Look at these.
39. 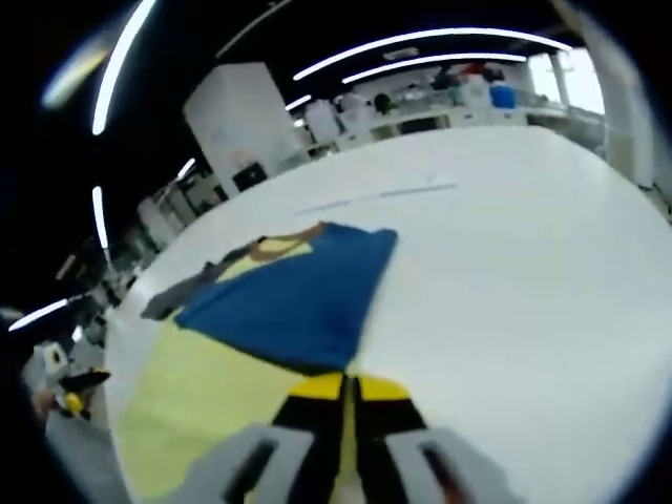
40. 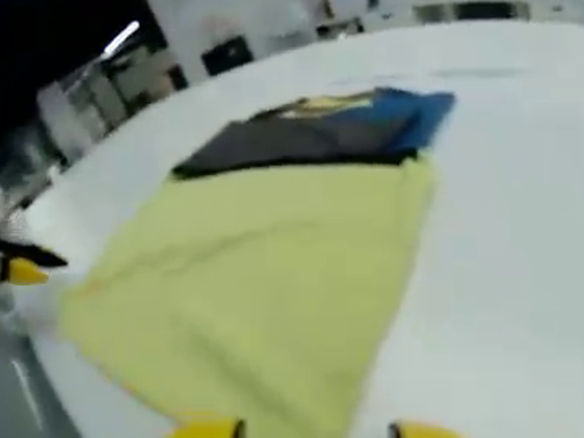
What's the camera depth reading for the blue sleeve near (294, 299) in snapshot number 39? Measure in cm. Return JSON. {"estimate_cm": 19.7}
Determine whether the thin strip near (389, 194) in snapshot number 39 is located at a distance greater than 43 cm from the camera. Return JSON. {"estimate": false}
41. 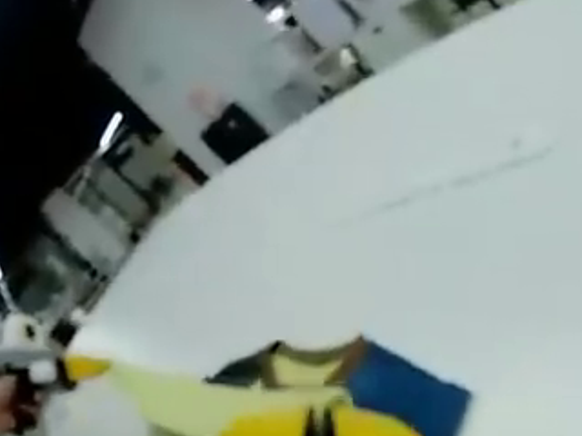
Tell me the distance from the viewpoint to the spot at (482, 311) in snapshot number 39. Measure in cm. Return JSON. {"estimate_cm": 12.5}
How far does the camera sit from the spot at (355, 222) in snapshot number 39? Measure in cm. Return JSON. {"estimate_cm": 28.8}
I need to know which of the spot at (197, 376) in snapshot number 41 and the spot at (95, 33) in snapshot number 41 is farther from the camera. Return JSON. {"estimate": "spot at (95, 33) in snapshot number 41"}
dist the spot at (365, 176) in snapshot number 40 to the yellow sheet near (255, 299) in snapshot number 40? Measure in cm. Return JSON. {"estimate_cm": 13.5}
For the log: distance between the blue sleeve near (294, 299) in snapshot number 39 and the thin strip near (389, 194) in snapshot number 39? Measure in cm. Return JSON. {"estimate_cm": 22.0}
